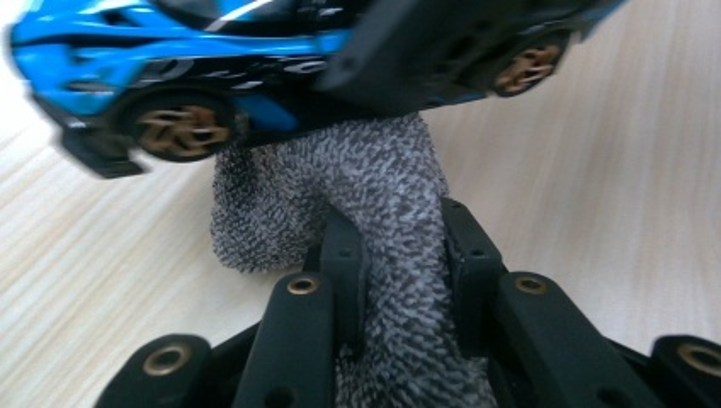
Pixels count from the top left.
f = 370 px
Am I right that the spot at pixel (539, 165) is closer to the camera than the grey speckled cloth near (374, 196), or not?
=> No.
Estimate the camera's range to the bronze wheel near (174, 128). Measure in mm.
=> 74 mm.
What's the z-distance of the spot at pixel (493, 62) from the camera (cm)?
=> 8.7 cm.
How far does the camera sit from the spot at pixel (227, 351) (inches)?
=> 2.5 in.
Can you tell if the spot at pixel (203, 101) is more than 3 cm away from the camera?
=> Yes.
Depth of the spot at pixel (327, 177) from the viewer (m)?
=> 0.085 m.
